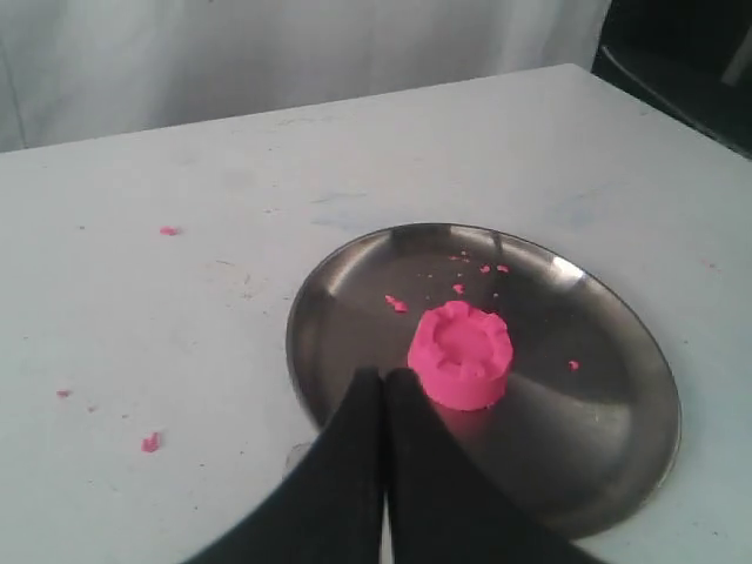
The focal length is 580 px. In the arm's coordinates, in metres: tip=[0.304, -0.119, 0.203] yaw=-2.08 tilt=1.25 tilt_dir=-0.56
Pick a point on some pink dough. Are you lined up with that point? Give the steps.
Pink dough: pixel (461, 353)
Going straight down, the gripper lands: below the picture
Error right in the picture ≈ 0.077 m
Error up in the picture ≈ 0.167 m
Picture right, in the arm's axes = (cos(yaw), sin(yaw)) = (cos(-2.08), sin(-2.08)) = (-0.487, -0.873)
Picture up, in the arm's axes = (-sin(yaw), cos(yaw)) = (0.873, -0.487)
Move = error right × picture right + error up × picture up = 0.077 × (-0.487, -0.873) + 0.167 × (0.873, -0.487) = (0.108, -0.149) m
Target = tip + move = (0.304, -0.119) + (0.108, -0.149) = (0.412, -0.268) m
Distance to move = √(0.108² + (-0.149)²) = 0.184 m
Lined up (within 0.02 m)? 0.184 ≥ 0.02, so no
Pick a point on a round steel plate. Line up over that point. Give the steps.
Round steel plate: pixel (578, 443)
Going straight down, the gripper lands: below the picture
Error right in the picture ≈ 0.153 m
Error up in the picture ≈ 0.129 m
Picture right, in the arm's axes = (cos(yaw), sin(yaw)) = (cos(-2.08), sin(-2.08)) = (-0.487, -0.873)
Picture up, in the arm's axes = (-sin(yaw), cos(yaw)) = (0.873, -0.487)
Move = error right × picture right + error up × picture up = 0.153 × (-0.487, -0.873) + 0.129 × (0.873, -0.487) = (0.038, -0.196) m
Target = tip + move = (0.304, -0.119) + (0.038, -0.196) = (0.342, -0.315) m
Distance to move = √(0.038² + (-0.196)²) = 0.200 m
Lined up already (within 0.02 m)? 0.200 ≥ 0.02, so no
